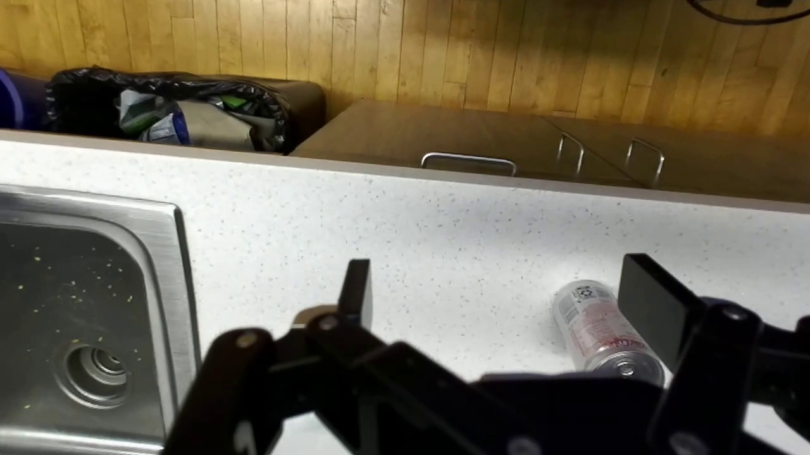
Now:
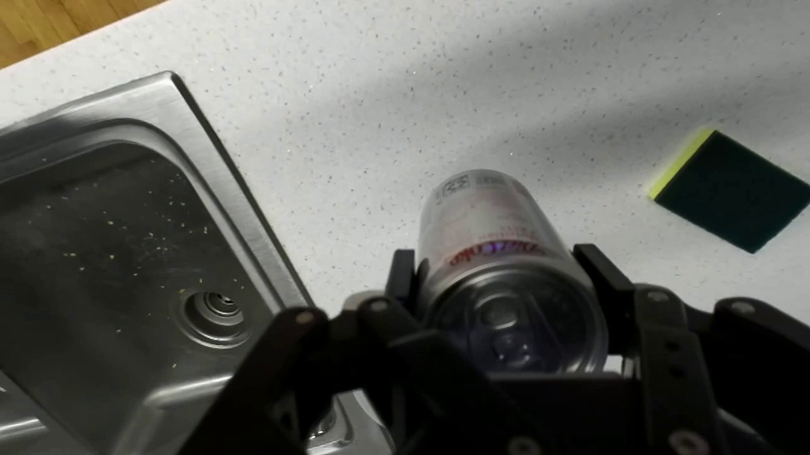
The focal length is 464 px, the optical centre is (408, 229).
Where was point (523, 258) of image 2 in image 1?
moved
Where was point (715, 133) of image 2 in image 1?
hidden
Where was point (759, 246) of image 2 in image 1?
out of view
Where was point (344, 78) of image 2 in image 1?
[318, 266]
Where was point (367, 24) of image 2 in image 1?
[353, 239]
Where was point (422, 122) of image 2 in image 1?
hidden
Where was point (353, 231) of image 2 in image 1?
hidden
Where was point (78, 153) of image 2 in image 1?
[55, 228]
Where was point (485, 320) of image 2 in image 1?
moved
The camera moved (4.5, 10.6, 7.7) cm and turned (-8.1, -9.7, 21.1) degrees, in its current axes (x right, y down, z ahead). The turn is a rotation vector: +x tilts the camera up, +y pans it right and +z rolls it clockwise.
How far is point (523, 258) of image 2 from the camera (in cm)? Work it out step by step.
In image 1: it moved, so can't triangulate
Depth ≈ 13.5 cm
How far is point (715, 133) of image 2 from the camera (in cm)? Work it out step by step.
In image 1: hidden, so can't triangulate
Depth ≈ 34.2 cm
